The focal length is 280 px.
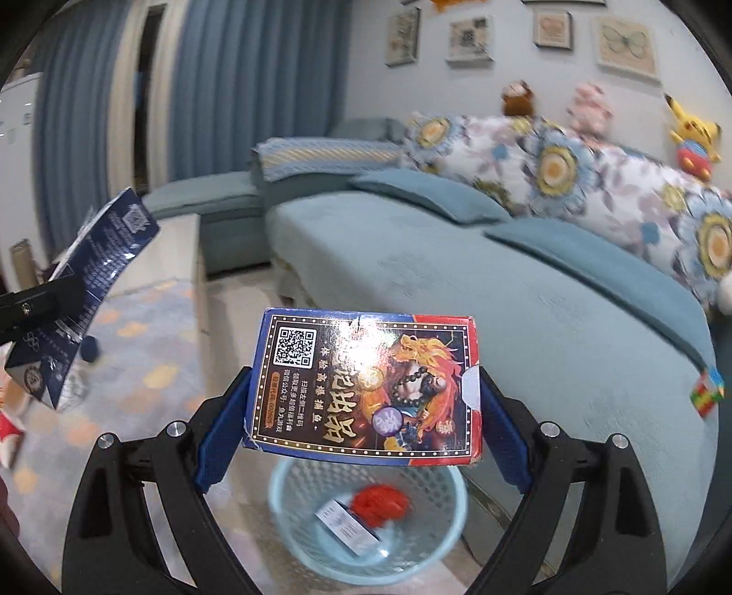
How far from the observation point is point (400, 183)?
93.6cm

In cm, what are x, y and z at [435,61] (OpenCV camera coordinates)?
(40.9, -138.0, 118.2)

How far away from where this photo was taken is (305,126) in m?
2.05

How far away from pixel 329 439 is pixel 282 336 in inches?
1.73

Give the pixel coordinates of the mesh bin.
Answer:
[439, 494]

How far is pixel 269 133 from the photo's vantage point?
1.93 m

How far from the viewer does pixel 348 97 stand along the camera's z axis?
2012 millimetres

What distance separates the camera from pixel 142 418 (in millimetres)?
221

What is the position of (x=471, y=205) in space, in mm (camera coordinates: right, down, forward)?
(320, -276, 778)

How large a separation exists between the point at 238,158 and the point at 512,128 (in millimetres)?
2003

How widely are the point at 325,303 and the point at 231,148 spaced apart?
75.46 inches

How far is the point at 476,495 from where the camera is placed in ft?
1.19

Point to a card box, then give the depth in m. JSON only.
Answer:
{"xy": [366, 385], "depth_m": 0.098}

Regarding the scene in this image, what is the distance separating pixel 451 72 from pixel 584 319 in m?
1.49

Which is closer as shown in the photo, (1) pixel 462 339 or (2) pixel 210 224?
(1) pixel 462 339

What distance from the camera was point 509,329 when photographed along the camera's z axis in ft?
1.24

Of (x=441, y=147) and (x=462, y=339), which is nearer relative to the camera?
(x=462, y=339)

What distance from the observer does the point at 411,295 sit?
0.47 m

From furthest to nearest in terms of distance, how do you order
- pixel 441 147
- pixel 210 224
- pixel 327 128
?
pixel 327 128 > pixel 210 224 > pixel 441 147
